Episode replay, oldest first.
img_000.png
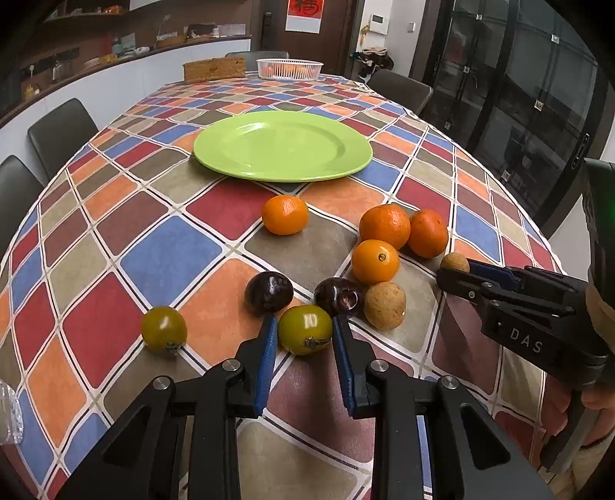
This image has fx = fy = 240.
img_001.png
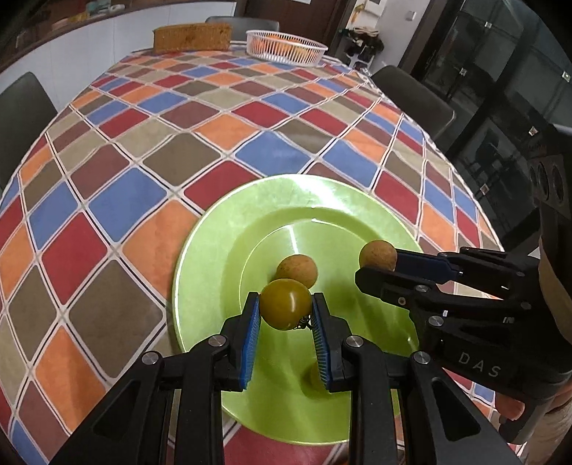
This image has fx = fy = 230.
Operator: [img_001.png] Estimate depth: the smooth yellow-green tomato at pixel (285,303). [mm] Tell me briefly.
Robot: Estimated at 104 mm.
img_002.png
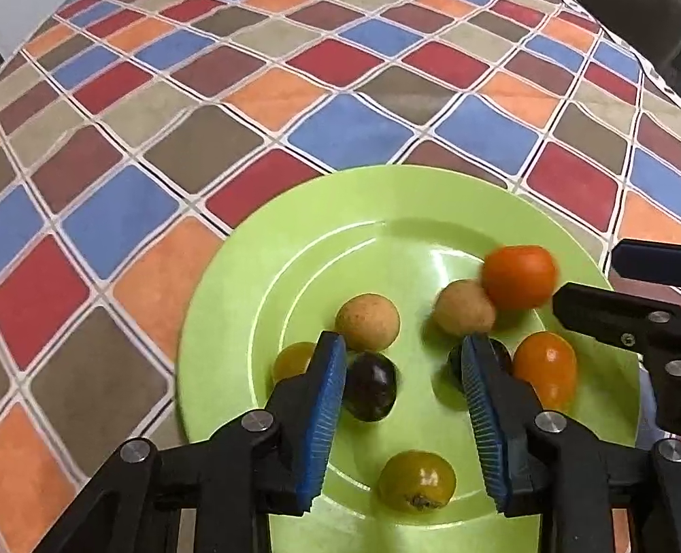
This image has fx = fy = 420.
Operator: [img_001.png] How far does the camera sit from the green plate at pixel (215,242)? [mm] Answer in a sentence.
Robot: I'd estimate 154 mm.
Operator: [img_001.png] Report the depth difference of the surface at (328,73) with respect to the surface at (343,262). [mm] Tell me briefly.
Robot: by 370 mm
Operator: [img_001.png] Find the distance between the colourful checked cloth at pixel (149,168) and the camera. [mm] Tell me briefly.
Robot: Roughly 199 mm.
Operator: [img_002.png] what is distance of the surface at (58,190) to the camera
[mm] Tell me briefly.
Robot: 248 mm.
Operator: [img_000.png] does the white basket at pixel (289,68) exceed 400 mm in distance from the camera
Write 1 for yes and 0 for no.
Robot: 1
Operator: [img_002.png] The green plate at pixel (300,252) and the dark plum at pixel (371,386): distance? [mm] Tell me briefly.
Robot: Straight line: 86 mm.
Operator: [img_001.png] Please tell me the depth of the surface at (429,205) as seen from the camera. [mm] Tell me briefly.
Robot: Close to 285 mm.
